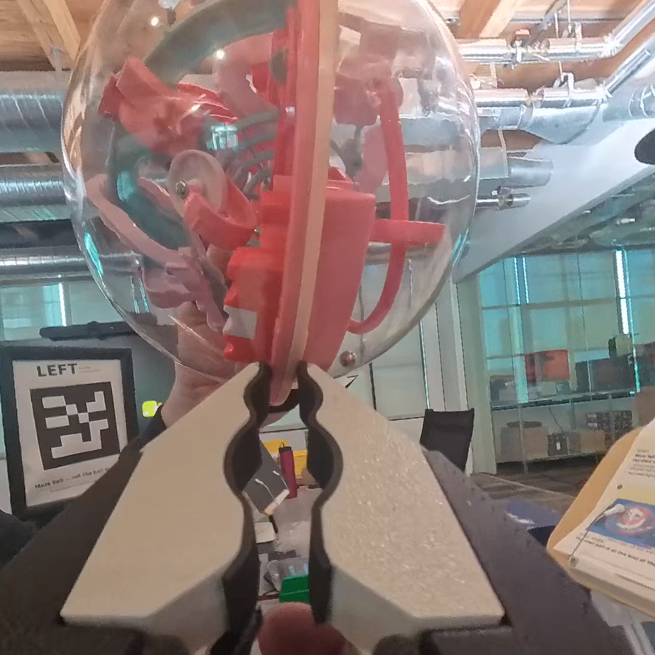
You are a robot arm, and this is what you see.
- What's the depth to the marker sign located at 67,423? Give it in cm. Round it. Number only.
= 78
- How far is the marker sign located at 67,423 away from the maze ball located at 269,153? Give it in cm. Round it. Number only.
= 84
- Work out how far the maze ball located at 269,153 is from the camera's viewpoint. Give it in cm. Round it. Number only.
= 14
